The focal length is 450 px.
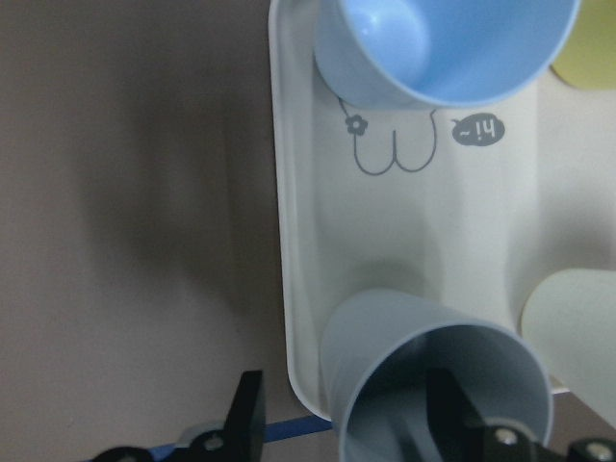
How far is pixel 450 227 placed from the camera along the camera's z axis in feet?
0.749

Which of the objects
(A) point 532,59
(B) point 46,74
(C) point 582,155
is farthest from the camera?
(C) point 582,155

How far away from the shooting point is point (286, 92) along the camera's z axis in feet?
0.674

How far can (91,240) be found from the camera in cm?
19.9

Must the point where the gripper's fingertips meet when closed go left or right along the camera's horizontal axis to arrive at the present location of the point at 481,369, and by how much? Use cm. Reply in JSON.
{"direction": "right", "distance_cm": 6.3}

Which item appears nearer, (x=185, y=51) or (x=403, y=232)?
(x=185, y=51)

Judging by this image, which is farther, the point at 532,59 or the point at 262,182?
the point at 262,182

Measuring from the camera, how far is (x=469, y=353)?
0.203 meters

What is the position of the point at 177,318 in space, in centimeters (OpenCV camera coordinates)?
(-6.3, 4.0, 21.0)

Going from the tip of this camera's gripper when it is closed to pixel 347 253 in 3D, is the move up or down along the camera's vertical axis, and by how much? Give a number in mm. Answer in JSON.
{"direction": "up", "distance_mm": 47}

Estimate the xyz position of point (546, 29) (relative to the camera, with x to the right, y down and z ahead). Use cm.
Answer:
(7.3, -6.3, 13.8)

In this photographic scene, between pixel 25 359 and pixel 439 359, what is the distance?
0.628ft

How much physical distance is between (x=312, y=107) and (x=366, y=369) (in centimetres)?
12.0

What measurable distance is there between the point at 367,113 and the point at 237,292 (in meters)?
0.106

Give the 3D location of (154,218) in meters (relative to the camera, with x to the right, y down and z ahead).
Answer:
(-0.071, -0.006, 0.203)

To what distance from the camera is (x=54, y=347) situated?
0.202m

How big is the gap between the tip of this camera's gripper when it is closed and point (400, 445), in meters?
0.046

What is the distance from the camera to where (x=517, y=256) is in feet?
0.774

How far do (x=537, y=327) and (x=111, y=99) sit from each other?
9.02 inches

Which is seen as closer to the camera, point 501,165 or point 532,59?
point 532,59

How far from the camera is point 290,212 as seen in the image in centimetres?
21.2

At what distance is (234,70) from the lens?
201 millimetres

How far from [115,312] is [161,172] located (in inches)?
2.65

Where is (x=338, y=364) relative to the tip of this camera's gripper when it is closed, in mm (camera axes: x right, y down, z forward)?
(-1, -4, 19)

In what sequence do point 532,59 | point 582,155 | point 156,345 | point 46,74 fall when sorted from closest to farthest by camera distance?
point 532,59, point 46,74, point 156,345, point 582,155

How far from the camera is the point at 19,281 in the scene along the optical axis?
0.642 ft

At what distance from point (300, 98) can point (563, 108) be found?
0.452 ft
